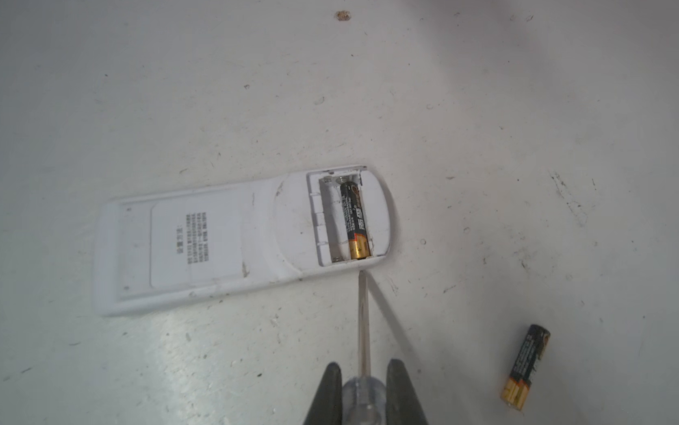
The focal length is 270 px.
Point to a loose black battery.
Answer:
(524,366)

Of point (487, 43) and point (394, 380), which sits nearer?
point (394, 380)

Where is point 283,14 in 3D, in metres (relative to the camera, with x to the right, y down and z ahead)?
(-0.042, -0.141, 0.217)

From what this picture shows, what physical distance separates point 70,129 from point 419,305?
224mm

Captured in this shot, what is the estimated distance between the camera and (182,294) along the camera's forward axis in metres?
0.136

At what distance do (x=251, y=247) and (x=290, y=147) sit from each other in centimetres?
6.7

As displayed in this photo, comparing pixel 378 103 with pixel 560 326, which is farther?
pixel 378 103

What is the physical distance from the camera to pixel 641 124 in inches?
8.24

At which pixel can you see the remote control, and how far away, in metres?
[234,240], 0.145 metres

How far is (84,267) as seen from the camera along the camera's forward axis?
0.145 m

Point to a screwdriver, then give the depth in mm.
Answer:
(364, 320), 141 mm

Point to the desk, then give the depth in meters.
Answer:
(107,75), 0.185 meters

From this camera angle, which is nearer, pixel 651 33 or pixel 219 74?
pixel 219 74

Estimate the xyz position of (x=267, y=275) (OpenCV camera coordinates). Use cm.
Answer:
(-3.6, 3.1, 14.0)

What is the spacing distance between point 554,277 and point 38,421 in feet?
0.896

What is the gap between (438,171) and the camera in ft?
0.589

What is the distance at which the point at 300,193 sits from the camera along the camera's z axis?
15.7cm

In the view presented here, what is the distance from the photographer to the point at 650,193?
18.7 centimetres

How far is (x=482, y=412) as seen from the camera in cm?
13.3

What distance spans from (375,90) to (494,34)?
0.123 meters

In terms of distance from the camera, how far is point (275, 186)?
0.517 ft
